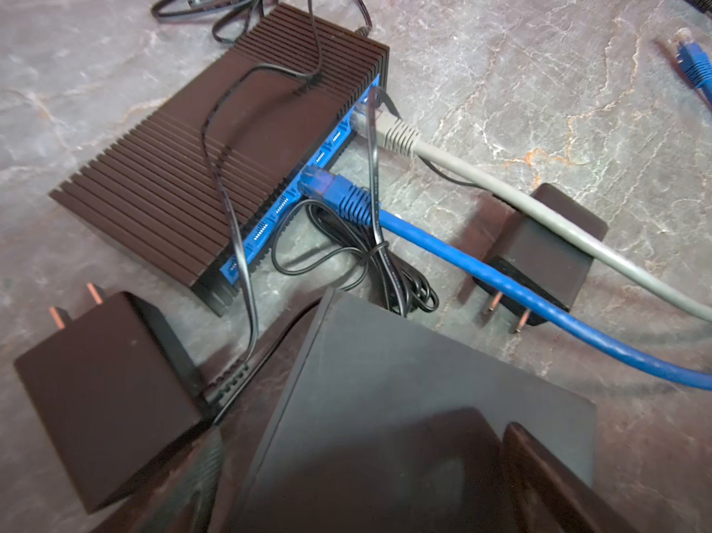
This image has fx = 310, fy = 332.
### One person says the ribbed black switch at x=224, y=158 is left of the blue plug at x=334, y=192 in the camera view; another says right. Which word did the correct person use: left or right?
left

### If the ribbed black switch at x=224, y=158 were pushed straight toward the grey plug at x=395, y=133, which way would it move from the camera's view, left or right?
right

